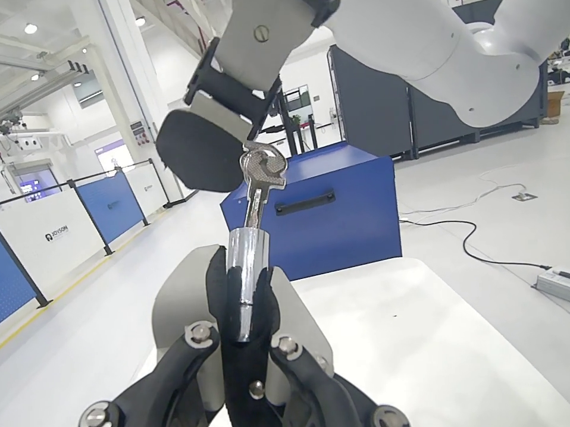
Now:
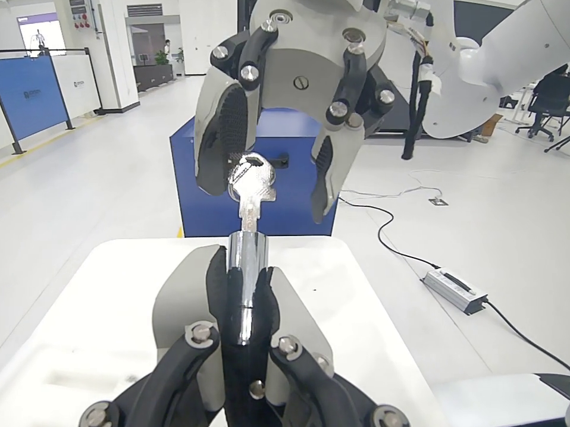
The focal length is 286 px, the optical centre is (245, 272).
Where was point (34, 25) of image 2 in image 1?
[108, 152]
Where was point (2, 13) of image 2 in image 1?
[82, 149]
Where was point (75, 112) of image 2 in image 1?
[149, 211]
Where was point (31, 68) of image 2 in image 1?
[110, 185]
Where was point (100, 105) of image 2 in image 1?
[167, 200]
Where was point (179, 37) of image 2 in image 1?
hidden
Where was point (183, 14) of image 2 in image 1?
hidden
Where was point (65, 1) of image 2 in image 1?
[127, 127]
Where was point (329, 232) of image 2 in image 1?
[399, 253]
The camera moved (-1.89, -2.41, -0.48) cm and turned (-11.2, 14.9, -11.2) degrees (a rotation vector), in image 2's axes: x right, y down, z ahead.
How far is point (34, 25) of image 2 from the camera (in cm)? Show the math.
In image 1: (108, 152)
Lens distortion: too large to triangulate
Depth ≈ 441.8 cm
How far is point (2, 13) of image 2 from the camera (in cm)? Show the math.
In image 1: (82, 149)
Lens distortion: too large to triangulate
Depth ≈ 419.6 cm
